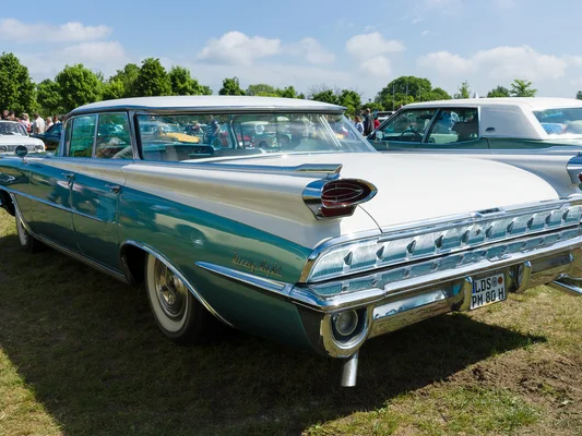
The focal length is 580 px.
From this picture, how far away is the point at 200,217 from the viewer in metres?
2.84

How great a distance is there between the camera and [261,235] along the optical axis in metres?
2.48

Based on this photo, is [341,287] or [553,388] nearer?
[341,287]

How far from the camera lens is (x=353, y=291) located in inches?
91.6

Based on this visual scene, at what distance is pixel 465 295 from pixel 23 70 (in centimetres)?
5388

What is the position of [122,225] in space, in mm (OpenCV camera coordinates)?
(-1005, 42, 3499)

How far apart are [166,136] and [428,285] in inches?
76.6

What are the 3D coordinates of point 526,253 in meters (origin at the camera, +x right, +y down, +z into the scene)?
(1.21, 0.18, 2.97)

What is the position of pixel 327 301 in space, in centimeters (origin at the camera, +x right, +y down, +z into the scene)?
(14, 32, 222)

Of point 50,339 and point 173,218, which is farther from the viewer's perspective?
point 50,339

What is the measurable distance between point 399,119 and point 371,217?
492 centimetres

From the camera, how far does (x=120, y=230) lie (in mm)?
3525

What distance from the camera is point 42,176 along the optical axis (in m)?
4.76

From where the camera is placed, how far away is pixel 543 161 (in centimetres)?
347

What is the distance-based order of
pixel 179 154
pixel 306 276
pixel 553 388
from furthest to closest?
pixel 179 154 → pixel 553 388 → pixel 306 276

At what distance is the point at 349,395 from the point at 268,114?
188cm

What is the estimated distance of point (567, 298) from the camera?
4257mm

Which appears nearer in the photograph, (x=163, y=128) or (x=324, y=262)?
(x=324, y=262)

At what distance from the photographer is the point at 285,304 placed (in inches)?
92.7

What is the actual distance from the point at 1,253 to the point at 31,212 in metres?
1.11

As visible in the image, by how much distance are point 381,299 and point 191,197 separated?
112 centimetres

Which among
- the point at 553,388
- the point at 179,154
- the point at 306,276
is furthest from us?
the point at 179,154

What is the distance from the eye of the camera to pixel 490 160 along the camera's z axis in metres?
3.75
